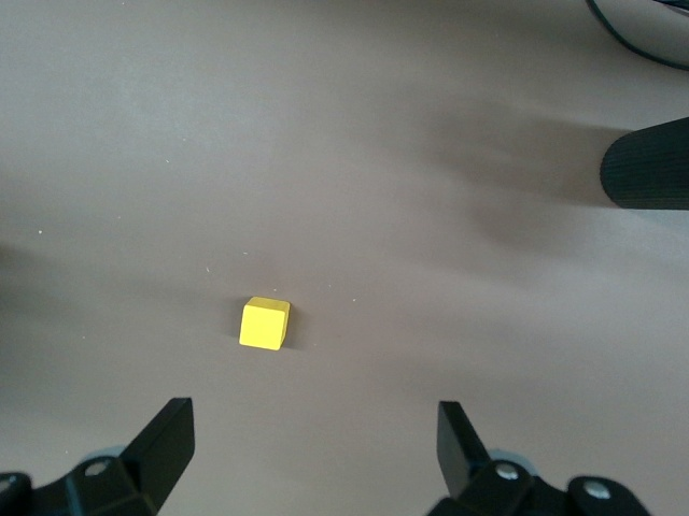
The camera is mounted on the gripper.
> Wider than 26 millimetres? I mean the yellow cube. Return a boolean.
true
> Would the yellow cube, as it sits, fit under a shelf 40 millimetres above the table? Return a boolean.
false
